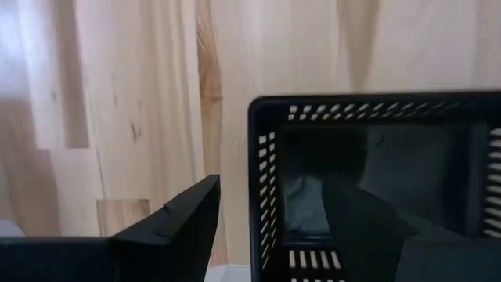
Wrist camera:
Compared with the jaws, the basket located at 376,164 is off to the right.
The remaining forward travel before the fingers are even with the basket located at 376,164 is 0.056 m.
